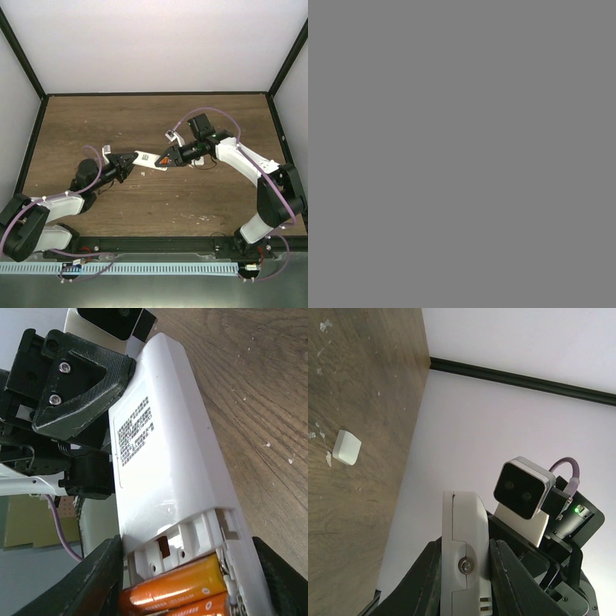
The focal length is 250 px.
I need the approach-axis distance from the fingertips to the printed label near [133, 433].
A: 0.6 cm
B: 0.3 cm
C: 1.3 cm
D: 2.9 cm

D

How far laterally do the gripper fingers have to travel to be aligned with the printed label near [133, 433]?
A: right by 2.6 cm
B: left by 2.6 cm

B

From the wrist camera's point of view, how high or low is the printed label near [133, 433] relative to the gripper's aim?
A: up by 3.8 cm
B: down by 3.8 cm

A

